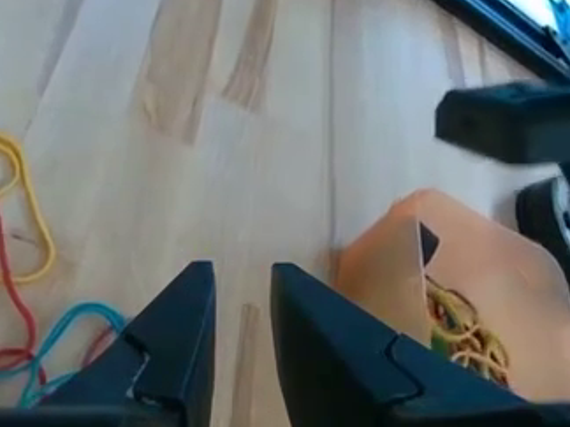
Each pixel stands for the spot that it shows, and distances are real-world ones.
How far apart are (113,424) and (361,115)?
1.384 feet

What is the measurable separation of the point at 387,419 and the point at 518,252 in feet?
1.09

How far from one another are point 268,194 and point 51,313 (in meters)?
0.15

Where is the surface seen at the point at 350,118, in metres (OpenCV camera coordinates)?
(0.047, -0.070, 0.430)

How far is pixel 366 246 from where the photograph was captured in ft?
1.09

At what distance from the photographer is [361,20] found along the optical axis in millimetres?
507

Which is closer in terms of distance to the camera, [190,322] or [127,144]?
[190,322]

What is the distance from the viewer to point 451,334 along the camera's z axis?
1.067 feet

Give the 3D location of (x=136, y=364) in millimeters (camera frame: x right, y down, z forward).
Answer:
(-17, 17, 64)

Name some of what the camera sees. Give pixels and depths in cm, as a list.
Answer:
- bin (521, 278): 38.1 cm

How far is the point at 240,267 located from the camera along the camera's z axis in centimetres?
30.5

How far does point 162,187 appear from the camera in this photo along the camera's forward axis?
29.6cm

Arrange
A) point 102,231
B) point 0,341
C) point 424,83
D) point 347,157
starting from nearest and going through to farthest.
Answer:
point 0,341 < point 102,231 < point 347,157 < point 424,83

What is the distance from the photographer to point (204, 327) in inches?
3.03

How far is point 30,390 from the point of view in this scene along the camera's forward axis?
0.701 ft

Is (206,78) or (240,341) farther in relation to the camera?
(206,78)

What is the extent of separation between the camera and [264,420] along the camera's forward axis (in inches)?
10.85

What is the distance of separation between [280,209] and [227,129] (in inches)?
2.29
